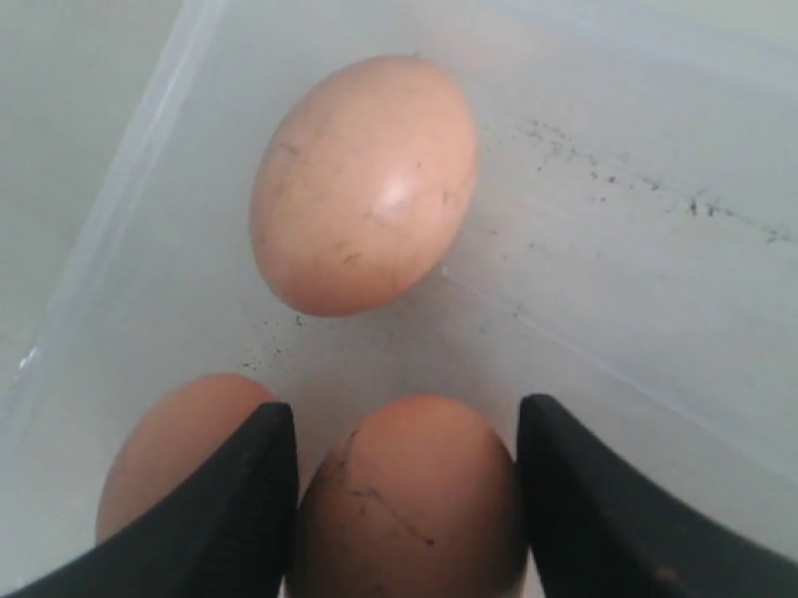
[request] Report the vector from the camera to the brown egg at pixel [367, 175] as three numbers in millimeters, with axes x right, y up, z backward.
[reply] (-6, 18, -113)
